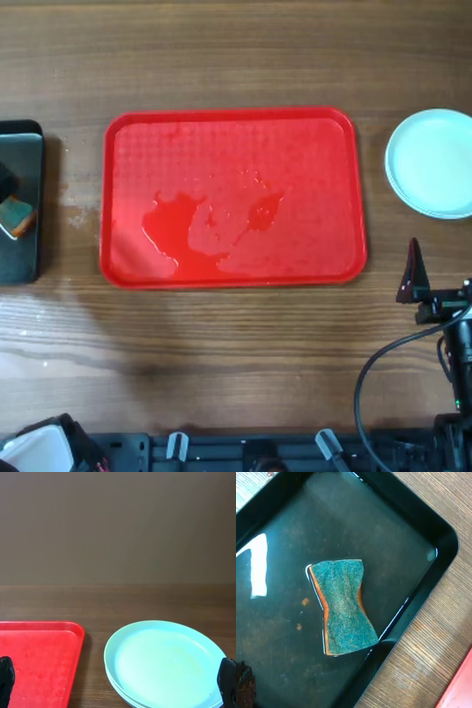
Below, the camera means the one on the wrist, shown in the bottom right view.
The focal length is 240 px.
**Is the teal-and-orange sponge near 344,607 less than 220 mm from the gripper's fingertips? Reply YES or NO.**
YES.

